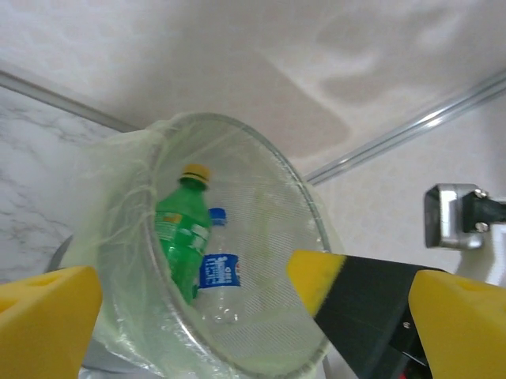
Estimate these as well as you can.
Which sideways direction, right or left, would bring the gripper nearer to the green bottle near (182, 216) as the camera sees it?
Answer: left
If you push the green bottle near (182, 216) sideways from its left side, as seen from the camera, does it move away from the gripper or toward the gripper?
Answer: toward the gripper
